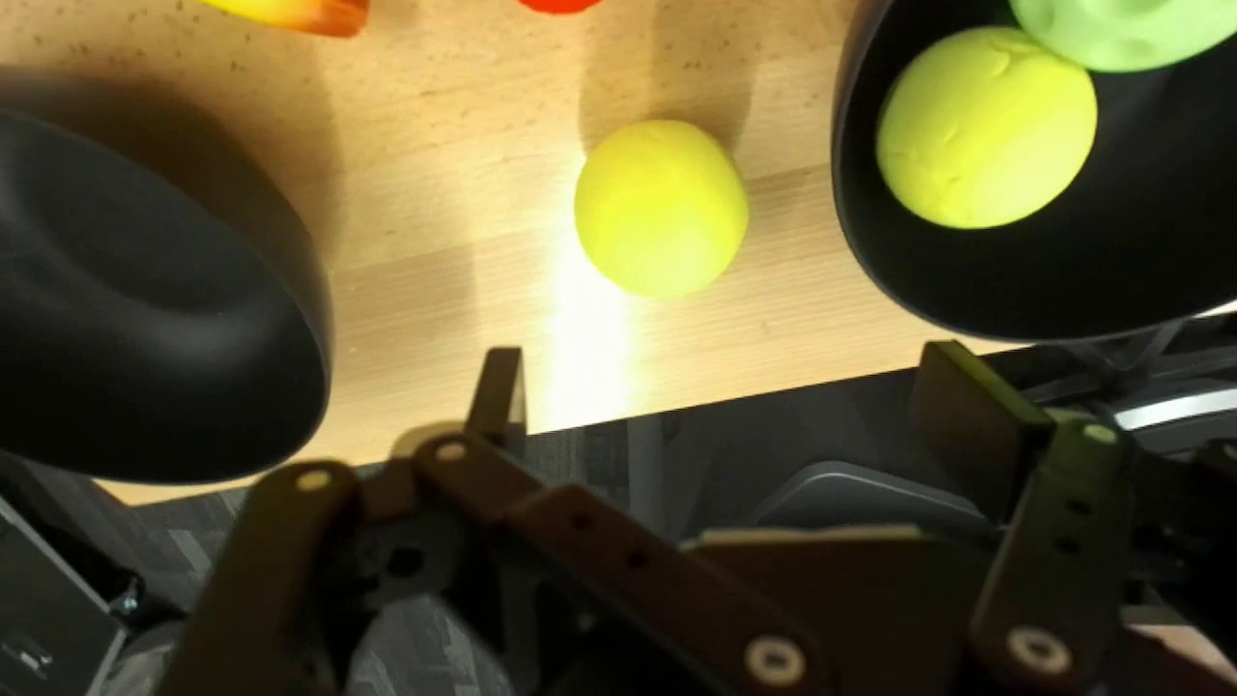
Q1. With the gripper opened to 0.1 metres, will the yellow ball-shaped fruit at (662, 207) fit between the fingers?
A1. Yes.

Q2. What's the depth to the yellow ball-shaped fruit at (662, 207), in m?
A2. 0.217

